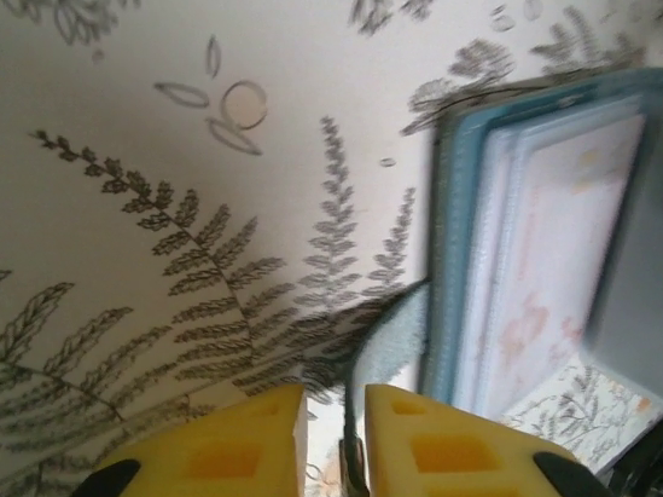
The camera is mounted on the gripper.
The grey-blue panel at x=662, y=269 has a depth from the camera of 14.0cm.
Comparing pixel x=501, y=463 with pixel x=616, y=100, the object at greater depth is pixel x=616, y=100.
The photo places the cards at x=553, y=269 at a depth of 13.0cm.
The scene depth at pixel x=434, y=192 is 10.6cm.
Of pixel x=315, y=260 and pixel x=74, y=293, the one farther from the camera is pixel x=315, y=260.
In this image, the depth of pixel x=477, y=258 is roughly 10.8cm.
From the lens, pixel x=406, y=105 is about 9.1cm away.
